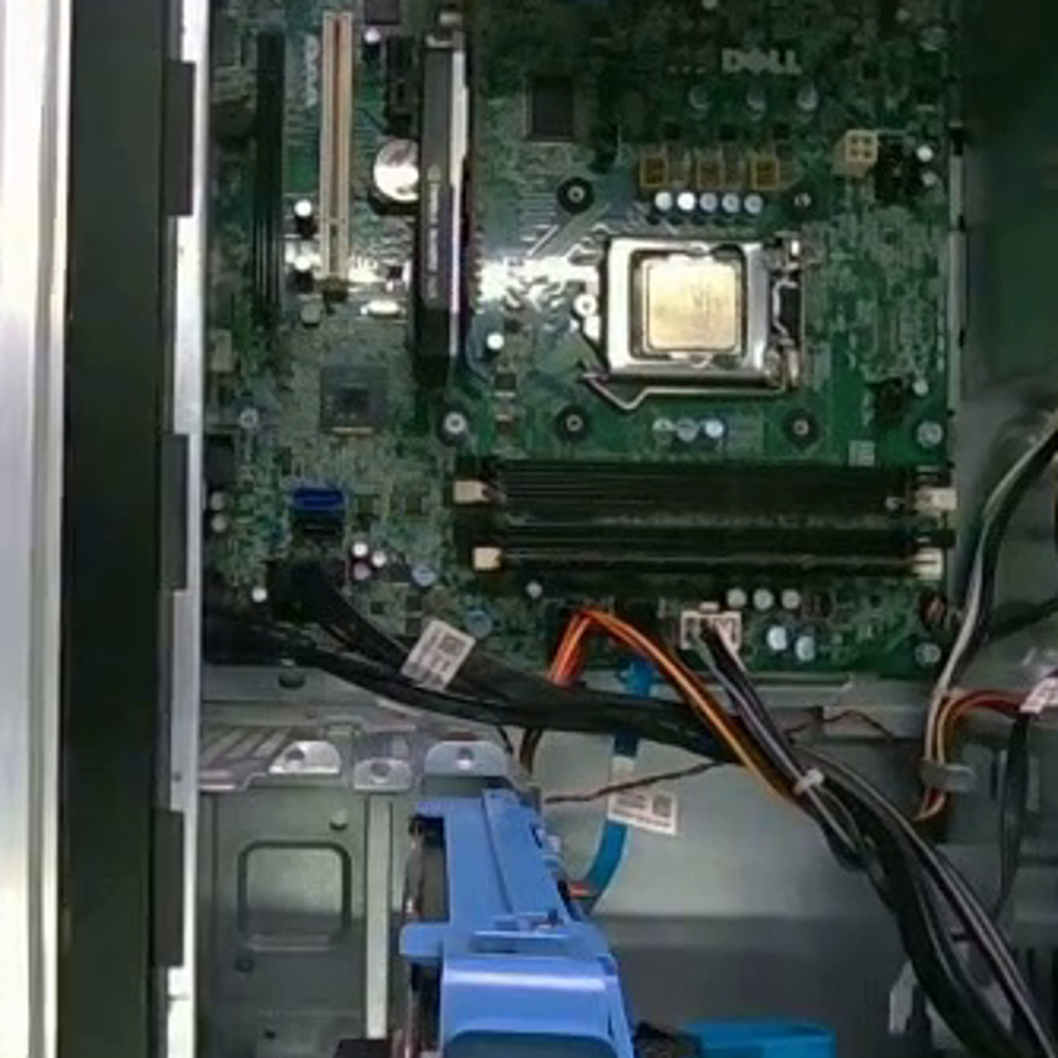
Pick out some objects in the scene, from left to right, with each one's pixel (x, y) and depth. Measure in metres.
- black cable bundle: [318, 628]; 0.367 m
- computer processor: [679, 315]; 0.409 m

